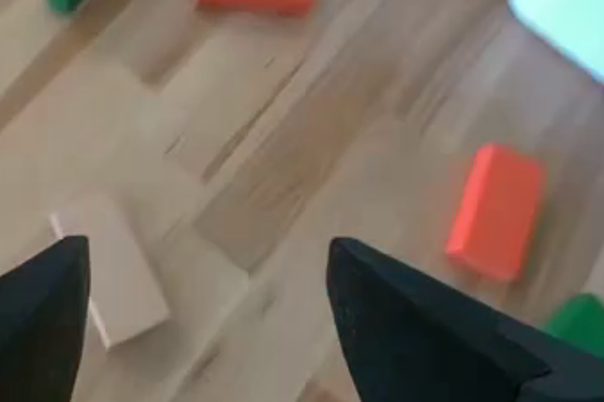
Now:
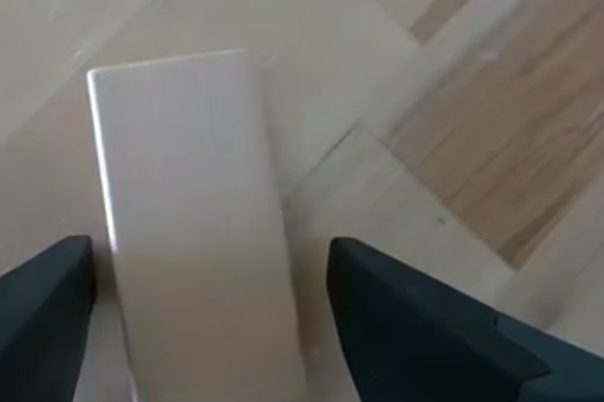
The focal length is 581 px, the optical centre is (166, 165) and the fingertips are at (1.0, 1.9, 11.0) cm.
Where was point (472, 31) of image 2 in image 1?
[227, 176]
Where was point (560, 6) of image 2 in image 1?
[263, 163]
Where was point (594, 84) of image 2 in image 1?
[282, 194]
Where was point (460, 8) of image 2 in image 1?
[220, 167]
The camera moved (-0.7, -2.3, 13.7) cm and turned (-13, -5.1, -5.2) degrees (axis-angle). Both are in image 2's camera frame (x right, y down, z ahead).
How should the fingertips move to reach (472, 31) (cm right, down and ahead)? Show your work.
Match in image 1: (227, 176)
Lens distortion: small
Without the rotation = (227, 176) rotated by (13, 5.1, 5.2) degrees = (287, 50)
Parallax in x = 287 − 472 = -185 px
Pixels from centre = 287 − 166 = 121 px
Depth = (focal length × move right − pixels from centre × move ahead) / parallax = (581 × (-0.7) − 121 × 13.7) / (-185) = (-406.7 − 1657.7) / (-185) = -2064.4 / (-185) = 11.2 cm
Right of the camera = (x − centre x) × depth / focal length = (472 − 166) × 11.2 / 581 = 5.9 cm
Down from the camera = (y − centre y) × depth / focal length = (31 − 165) × 11.2 / 581 = -2.6 cm
Offset = (right, down, depth) − fingertips = (5.9, -2.6, 11.2) − (1.0, 1.9, 11.0) = (4.9, -4.5, 0.2) cm
Would closing now pinch that exact spot? no
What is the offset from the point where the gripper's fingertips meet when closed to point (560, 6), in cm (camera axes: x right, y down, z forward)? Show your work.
Match in image 1: (263, 163)
Lens distortion: small
Without the rotation = (263, 163) rotated by (13, 5.1, 5.2) degrees = (326, 39)
Parallax in x = 326 − 560 = -234 px
Pixels from centre = 326 − 166 = 160 px
Depth = (focal length × move right − pixels from centre × move ahead) / parallax = (581 × (-0.7) − 160 × 13.7) / (-234) = (-406.7 − 2192) / (-234) = -2598.7 / (-234) = 11.1 cm
Right of the camera = (x − centre x) × depth / focal length = (560 − 166) × 11.1 / 581 = 7.5 cm
Down from the camera = (y − centre y) × depth / focal length = (6 − 165) × 11.1 / 581 = -3.0 cm
Offset = (right, down, depth) − fingertips = (7.5, -3.0, 11.1) − (1.0, 1.9, 11.0) = (6.5, -4.9, 0.1) cm
Would closing now pinch that exact spot? no
